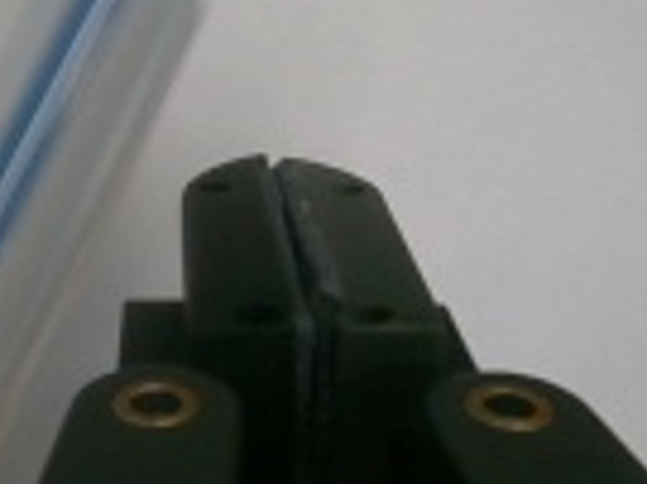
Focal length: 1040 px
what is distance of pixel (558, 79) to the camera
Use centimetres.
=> Roughly 20.5 cm.
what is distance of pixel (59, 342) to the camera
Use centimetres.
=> Roughly 15.3 cm.
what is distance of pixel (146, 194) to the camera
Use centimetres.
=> Roughly 16.8 cm.
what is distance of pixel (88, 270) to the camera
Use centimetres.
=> Roughly 15.9 cm.
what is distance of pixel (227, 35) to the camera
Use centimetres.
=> Roughly 18.7 cm.
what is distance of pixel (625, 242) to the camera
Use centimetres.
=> Roughly 19.4 cm.
